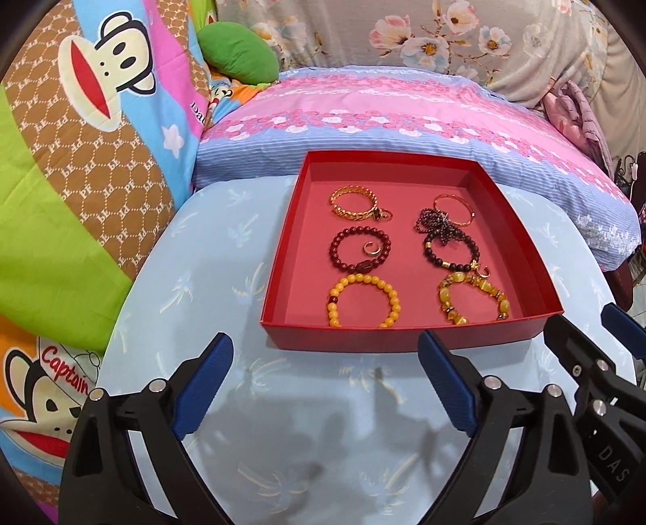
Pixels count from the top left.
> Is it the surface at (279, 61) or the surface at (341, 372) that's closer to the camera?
surface at (341, 372)
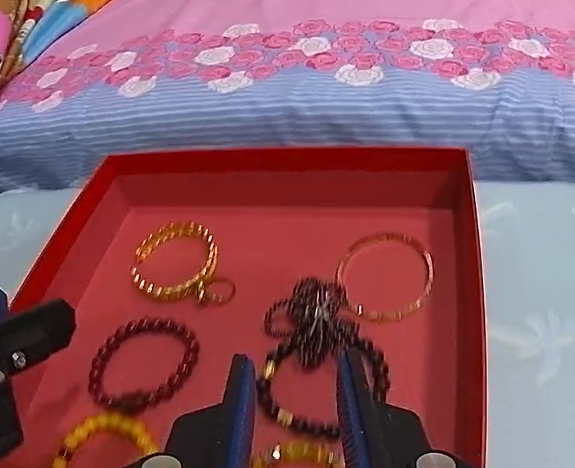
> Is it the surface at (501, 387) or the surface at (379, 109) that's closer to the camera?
surface at (501, 387)
